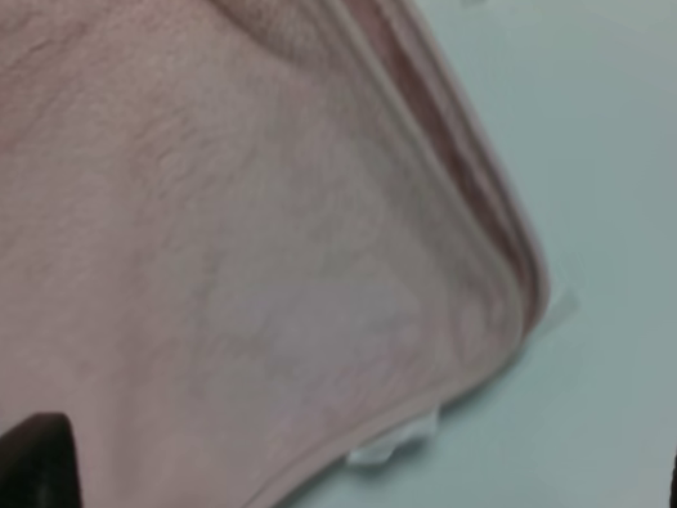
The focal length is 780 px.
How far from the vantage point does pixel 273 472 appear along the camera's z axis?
0.24 m

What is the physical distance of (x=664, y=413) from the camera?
279mm

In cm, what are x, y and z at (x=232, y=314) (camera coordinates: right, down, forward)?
(-3.2, 1.8, 23.3)

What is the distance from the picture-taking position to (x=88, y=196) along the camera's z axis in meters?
0.23

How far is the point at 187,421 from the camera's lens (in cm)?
23.5

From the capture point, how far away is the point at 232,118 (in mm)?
229

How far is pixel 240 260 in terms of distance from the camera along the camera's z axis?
0.23 metres

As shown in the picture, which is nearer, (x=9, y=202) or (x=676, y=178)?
(x=9, y=202)

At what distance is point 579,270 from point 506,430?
0.06 metres

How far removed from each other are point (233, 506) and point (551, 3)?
0.19 metres

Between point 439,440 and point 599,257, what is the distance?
83 mm

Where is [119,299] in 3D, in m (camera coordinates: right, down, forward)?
(-0.064, 0.013, 0.231)

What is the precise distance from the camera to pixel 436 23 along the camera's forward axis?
25.0cm

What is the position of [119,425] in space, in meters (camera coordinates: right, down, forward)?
(-0.065, 0.051, 0.234)

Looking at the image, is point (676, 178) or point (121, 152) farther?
point (676, 178)

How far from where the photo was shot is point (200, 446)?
0.24m

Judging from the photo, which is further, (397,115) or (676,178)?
(676,178)

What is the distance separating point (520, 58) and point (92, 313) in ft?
0.51

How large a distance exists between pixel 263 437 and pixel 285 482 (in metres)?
0.01

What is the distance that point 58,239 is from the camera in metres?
0.23

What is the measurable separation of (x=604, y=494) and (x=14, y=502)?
23.6 cm
